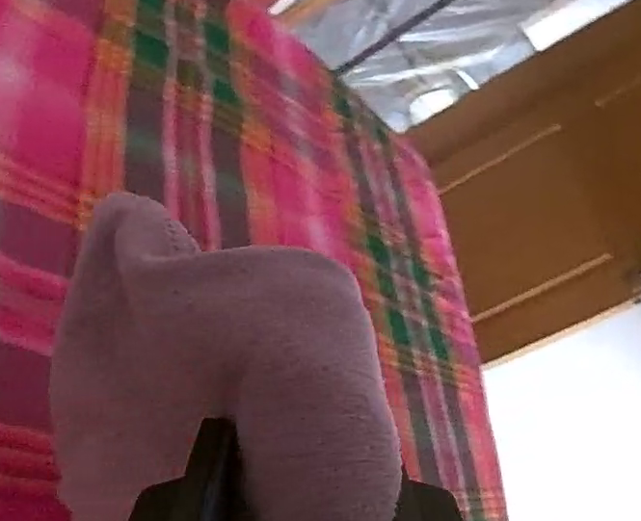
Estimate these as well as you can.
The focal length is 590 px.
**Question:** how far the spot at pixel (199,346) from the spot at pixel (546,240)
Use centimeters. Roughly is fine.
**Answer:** about 163 cm

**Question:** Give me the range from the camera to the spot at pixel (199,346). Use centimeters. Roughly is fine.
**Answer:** about 12 cm

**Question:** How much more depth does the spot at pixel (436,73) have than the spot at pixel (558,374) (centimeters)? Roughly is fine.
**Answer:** about 43 cm

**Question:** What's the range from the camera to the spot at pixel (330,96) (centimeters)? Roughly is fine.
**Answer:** about 64 cm

